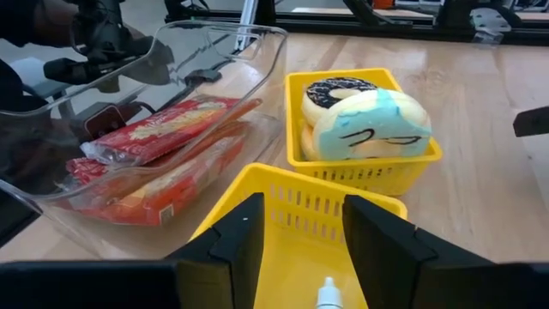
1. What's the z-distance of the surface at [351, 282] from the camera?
7 inches.
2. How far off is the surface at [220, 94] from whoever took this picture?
16 inches.
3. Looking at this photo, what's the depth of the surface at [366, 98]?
7 inches.
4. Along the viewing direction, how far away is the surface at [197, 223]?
9 inches.
